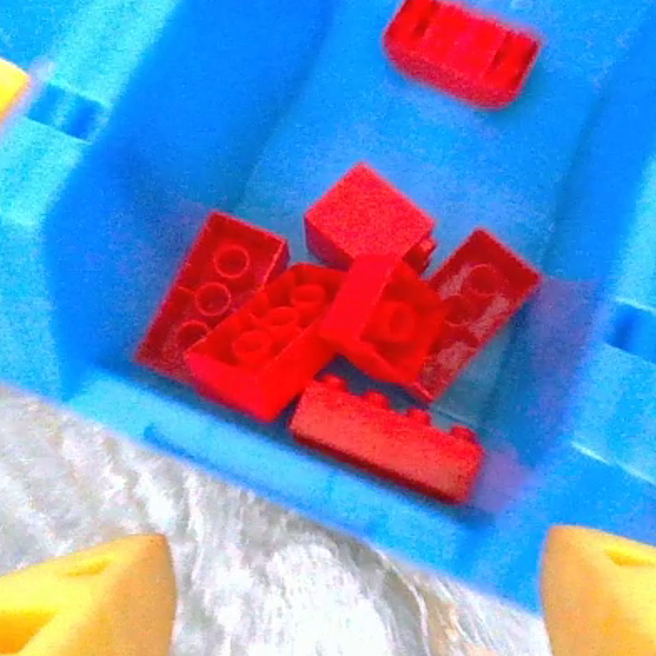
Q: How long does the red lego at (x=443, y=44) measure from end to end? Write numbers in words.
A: six centimetres
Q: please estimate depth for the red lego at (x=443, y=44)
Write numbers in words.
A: twenty-eight centimetres
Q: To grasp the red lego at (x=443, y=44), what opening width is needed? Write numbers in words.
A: four centimetres
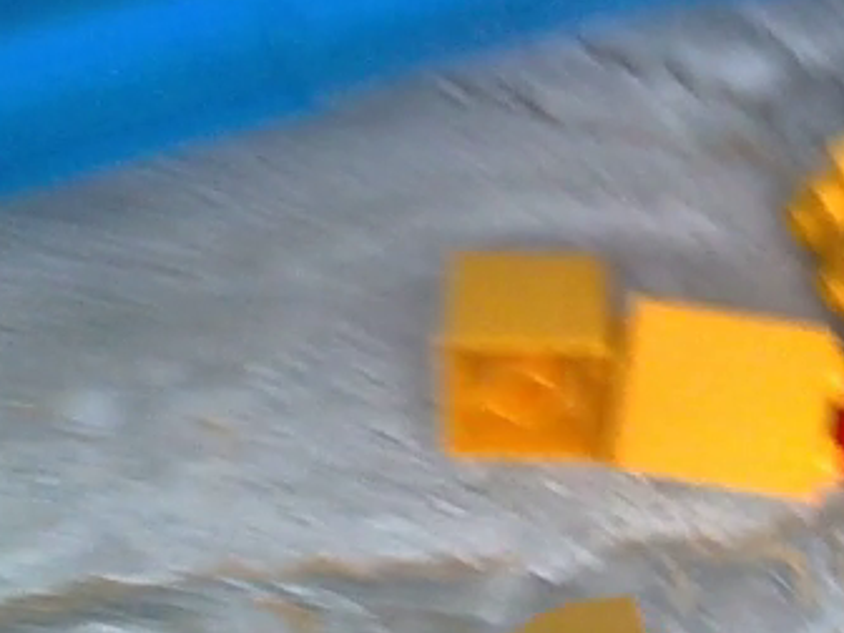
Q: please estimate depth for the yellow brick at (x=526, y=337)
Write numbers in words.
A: eighteen centimetres
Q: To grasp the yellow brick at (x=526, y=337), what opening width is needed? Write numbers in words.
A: three centimetres
